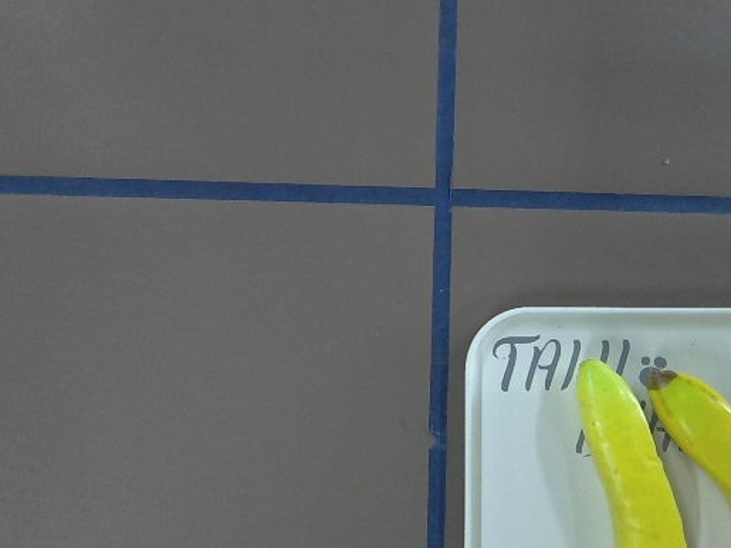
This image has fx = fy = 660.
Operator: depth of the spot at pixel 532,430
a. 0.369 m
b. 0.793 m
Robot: a. 0.369 m
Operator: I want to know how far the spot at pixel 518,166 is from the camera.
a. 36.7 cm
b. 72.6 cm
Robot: a. 36.7 cm
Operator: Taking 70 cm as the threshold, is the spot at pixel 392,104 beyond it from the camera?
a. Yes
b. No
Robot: b. No
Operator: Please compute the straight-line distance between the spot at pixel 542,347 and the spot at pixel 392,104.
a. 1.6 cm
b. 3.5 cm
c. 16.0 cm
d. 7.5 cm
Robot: c. 16.0 cm
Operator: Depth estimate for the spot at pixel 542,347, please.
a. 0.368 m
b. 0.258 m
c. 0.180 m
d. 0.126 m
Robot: a. 0.368 m
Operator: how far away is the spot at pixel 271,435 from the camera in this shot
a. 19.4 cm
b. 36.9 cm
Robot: b. 36.9 cm
